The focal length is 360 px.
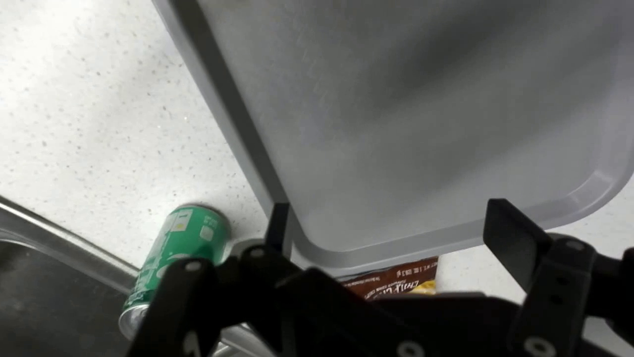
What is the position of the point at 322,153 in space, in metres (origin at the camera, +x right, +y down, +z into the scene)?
(0.002, -0.017, 0.295)

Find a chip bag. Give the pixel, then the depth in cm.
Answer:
(396, 277), 36.0 cm

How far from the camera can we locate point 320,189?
12.46 inches

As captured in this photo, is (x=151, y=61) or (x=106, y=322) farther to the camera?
(x=106, y=322)

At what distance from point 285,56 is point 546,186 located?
25.7 centimetres

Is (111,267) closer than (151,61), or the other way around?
(151,61)

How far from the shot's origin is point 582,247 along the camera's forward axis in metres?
0.110

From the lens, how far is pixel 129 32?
23.7 centimetres

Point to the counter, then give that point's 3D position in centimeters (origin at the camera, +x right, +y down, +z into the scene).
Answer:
(99,124), at (-16.7, -3.8, 27.4)

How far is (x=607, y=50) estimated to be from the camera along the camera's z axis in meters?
0.255

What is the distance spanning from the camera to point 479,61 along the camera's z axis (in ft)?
0.840

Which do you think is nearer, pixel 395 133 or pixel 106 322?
pixel 395 133

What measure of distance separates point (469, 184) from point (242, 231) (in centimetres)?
21.3

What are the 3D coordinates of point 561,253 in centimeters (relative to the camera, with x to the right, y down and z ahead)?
(7.1, 2.3, 10.6)

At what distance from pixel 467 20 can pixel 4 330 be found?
825 mm

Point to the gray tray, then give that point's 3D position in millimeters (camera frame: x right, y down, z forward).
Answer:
(396, 124), at (60, -39, 283)

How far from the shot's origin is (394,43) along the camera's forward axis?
0.246 m

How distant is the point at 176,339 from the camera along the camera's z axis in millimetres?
78

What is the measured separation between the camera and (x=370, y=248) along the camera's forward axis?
35.9 cm

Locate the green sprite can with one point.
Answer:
(185, 238)

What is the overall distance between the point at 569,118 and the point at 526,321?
0.892 feet
